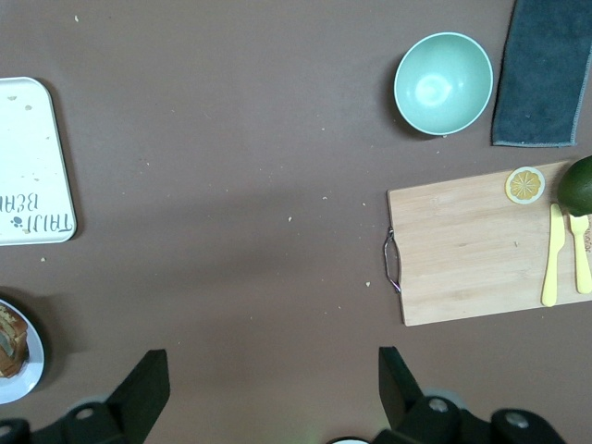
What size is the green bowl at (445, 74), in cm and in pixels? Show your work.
Real size ≈ 13.5 cm
Edges: (443, 32), (443, 134)
Size in the image = 134 - 32 = 102 px
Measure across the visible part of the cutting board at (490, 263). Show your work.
Real size ≈ 23.5 cm
Edges: (479, 176), (497, 313)
Size in the image = √((497 - 479)² + (313 - 176)²) = 138 px
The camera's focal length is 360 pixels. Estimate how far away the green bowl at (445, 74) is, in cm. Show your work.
Distance from the camera = focal length × real size / size in the image = 360 × 13.5 / 102 = 47.6 cm
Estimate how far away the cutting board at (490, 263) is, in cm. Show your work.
Distance from the camera = focal length × real size / size in the image = 360 × 23.5 / 138 = 61.3 cm
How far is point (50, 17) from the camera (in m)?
0.538
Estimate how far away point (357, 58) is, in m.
0.533
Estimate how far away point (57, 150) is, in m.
0.575
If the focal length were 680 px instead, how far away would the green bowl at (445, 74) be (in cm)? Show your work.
Distance from the camera = focal length × real size / size in the image = 680 × 13.5 / 102 = 90.0 cm
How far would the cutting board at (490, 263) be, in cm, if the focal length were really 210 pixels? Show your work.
Distance from the camera = focal length × real size / size in the image = 210 × 23.5 / 138 = 35.8 cm
